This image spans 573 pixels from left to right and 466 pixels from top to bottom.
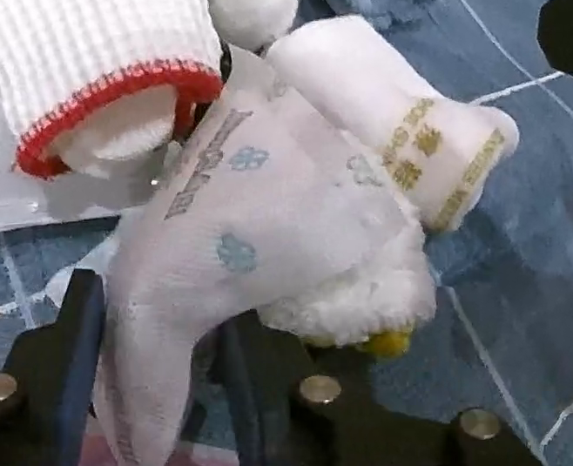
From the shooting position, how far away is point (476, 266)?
18.9 cm

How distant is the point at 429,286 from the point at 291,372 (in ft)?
0.217

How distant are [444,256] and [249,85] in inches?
3.95

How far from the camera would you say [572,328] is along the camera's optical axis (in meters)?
0.189

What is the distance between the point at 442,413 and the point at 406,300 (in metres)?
0.053

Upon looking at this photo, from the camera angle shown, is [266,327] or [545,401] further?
[545,401]

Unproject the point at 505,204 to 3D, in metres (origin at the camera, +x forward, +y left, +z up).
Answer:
(0.205, -0.090, 0.008)

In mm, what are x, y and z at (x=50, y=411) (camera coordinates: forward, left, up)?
(74, 35, -29)

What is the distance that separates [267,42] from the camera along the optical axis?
0.541 feet

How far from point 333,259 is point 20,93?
0.263 feet

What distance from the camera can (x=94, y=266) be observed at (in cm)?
14.3

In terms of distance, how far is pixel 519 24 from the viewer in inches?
10.56

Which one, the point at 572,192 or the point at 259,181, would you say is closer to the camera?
the point at 259,181

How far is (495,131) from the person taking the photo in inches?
5.78

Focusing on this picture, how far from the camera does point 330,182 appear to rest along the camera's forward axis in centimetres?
11.3

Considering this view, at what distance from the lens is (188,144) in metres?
0.128
